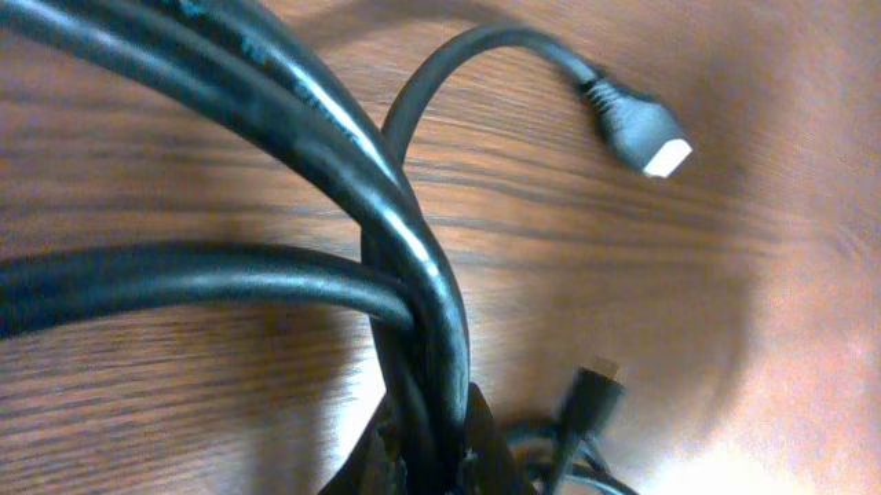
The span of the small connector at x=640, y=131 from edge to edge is twenty millimetres.
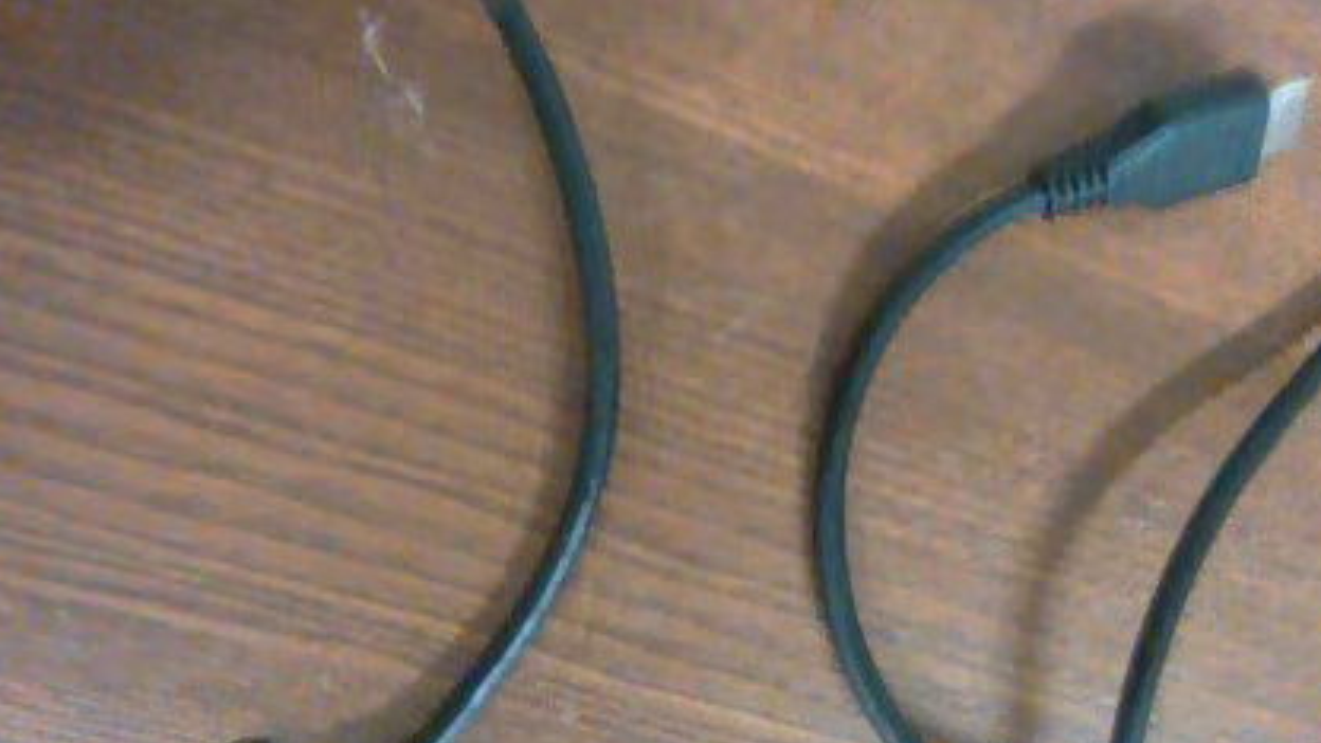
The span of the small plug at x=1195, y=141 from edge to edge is nineteen millimetres.
